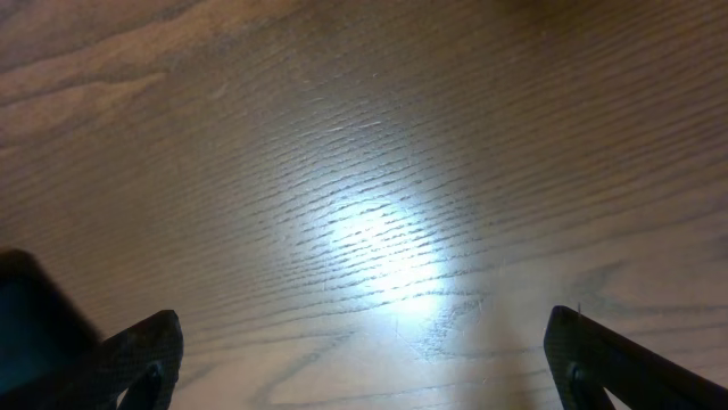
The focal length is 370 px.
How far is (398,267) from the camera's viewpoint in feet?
0.71

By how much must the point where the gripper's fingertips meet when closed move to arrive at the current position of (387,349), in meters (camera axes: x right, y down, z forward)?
(0.018, 0.061, 0.148)

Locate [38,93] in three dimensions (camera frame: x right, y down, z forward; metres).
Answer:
(-0.169, -0.057, 0.192)

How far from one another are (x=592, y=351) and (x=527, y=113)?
12.8cm

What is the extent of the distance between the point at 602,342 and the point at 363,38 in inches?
5.78

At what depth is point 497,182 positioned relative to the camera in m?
0.19

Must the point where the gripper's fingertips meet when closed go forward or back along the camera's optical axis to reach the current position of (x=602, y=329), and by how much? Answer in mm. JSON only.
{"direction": "back", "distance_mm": 17}

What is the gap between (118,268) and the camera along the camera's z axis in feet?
0.77

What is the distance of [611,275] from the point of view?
0.21m

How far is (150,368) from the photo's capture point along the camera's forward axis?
0.08 meters

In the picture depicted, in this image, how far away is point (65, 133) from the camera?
0.655 ft

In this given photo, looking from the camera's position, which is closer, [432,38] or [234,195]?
[432,38]

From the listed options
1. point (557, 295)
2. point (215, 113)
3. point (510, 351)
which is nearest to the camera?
point (215, 113)

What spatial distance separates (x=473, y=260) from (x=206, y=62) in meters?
0.17

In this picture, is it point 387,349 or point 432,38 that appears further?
point 387,349

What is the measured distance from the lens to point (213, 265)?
22.7 cm

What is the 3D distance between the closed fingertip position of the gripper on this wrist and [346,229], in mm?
116

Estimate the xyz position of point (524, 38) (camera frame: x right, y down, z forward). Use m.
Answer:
(0.072, -0.073, 0.162)

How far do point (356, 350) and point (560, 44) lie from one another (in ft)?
0.68

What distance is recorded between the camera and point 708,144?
173 millimetres

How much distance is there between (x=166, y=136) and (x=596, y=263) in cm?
24.4

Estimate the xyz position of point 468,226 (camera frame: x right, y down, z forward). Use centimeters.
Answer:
(5.9, 1.2, 20.1)

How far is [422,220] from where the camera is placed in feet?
0.66

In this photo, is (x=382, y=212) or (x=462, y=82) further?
(x=382, y=212)

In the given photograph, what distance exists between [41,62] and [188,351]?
0.20 m

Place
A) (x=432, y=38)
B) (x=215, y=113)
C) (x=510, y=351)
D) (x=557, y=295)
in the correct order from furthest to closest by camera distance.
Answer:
(x=510, y=351) > (x=557, y=295) > (x=215, y=113) > (x=432, y=38)

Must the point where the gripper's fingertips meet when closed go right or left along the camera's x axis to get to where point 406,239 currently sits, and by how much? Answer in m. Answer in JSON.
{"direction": "right", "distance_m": 0.026}
